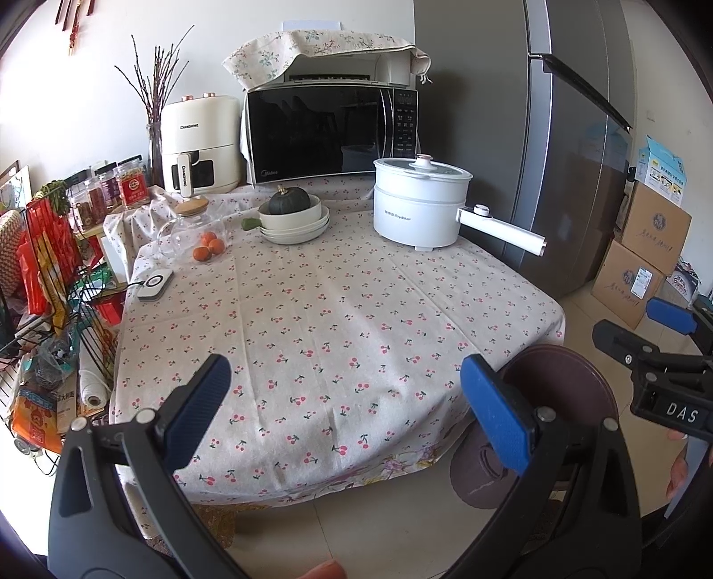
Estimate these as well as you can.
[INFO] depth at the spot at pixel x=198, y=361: 334 mm
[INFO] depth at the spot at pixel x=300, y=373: 331 mm
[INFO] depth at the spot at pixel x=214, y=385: 91 mm
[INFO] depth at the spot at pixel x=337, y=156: 658 mm
